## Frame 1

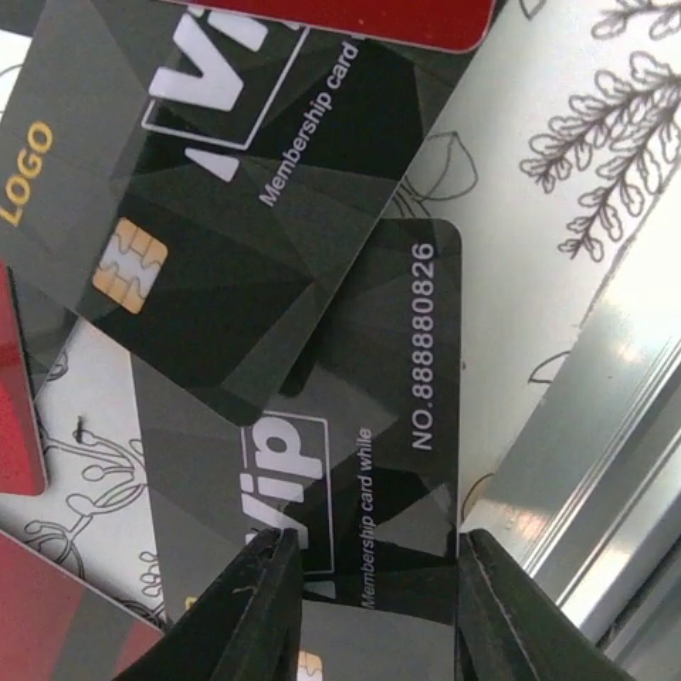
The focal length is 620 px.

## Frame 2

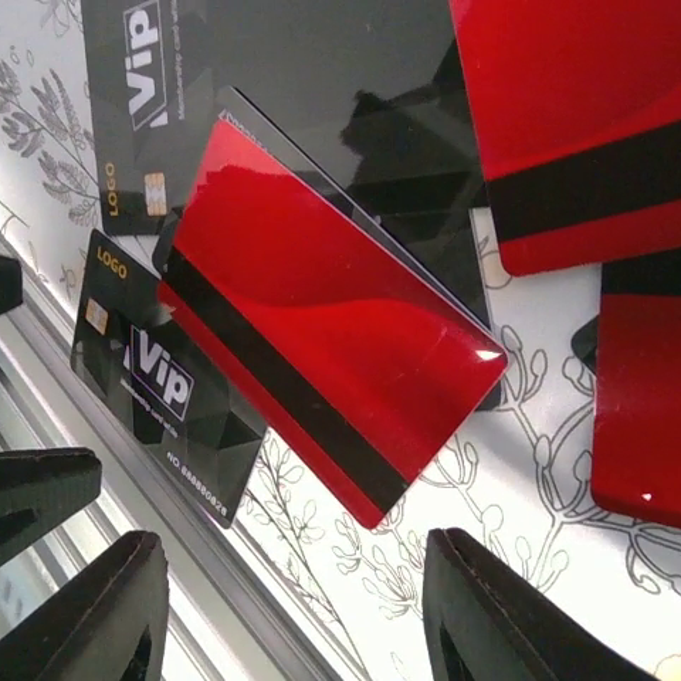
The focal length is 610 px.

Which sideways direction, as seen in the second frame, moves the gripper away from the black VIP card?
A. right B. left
A. right
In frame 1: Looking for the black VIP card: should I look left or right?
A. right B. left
B. left
